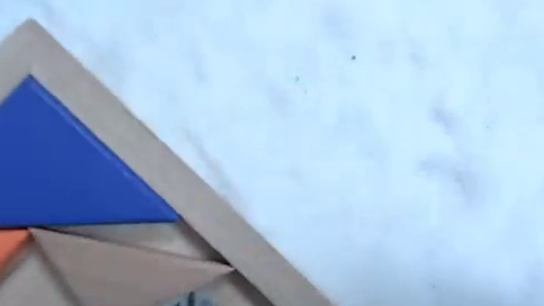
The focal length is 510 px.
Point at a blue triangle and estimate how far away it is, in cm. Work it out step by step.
Pixel: (32, 168)
Endpoints: (27, 78), (33, 225)
Size in the image = √((33 - 27)² + (225 - 78)²) = 147 px
Real size ≈ 3.2 cm
Distance = focal length · real size / size in the image = 510 · 3.2 / 147 = 11.1 cm
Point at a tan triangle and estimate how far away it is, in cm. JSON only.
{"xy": [119, 281], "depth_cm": 11.9}
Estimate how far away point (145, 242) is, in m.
0.119
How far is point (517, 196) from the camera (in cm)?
12.0
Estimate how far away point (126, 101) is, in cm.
11.6
